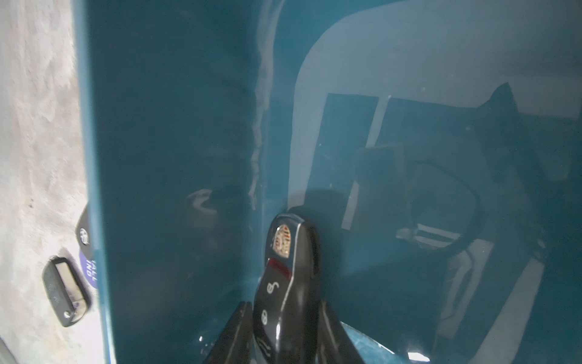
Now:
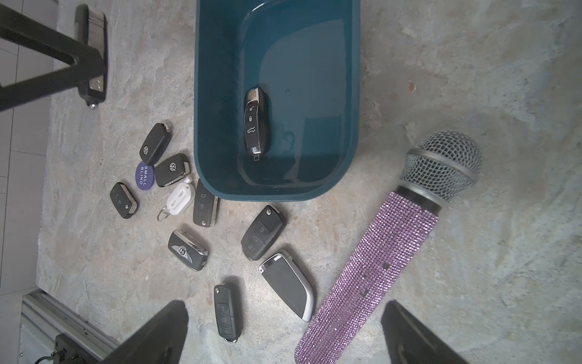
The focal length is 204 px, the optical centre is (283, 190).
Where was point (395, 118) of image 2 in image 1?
out of view
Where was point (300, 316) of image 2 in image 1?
out of view
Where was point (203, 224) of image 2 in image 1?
out of view
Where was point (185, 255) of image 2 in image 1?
out of view
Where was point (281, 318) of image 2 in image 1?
out of view
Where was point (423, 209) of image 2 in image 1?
out of view
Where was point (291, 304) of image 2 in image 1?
out of view
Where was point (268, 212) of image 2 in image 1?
out of view
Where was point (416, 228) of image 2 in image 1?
out of view
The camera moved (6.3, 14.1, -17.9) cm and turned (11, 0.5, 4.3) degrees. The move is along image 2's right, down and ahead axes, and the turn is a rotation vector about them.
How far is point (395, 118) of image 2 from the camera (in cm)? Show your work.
Same point in image 1: out of view, so can't triangulate
Estimated depth ≈ 20.3 cm
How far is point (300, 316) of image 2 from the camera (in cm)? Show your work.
Same point in image 1: out of view, so can't triangulate
Estimated depth ≈ 23.1 cm
